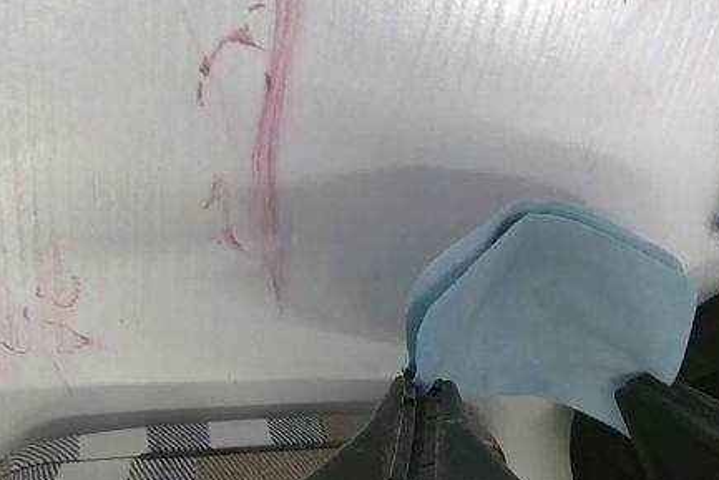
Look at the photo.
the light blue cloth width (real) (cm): 5
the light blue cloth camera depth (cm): 17
